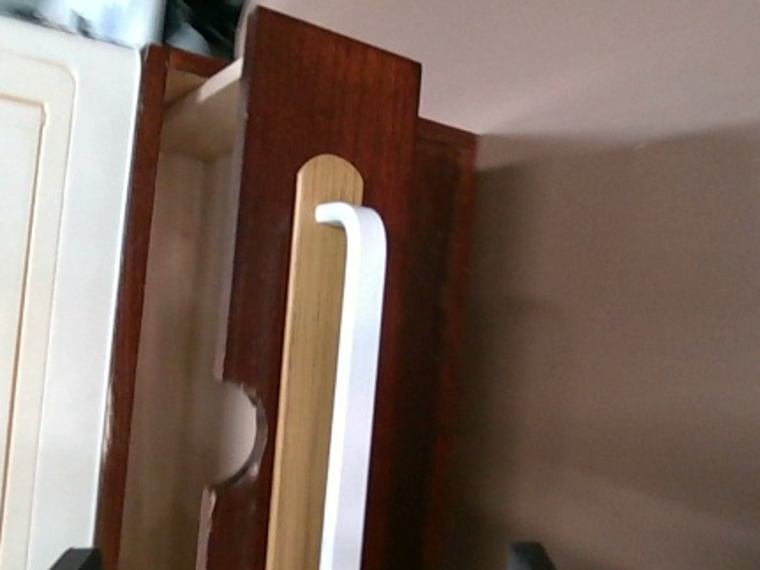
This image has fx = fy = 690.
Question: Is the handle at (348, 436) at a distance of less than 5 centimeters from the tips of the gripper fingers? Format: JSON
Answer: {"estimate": false}

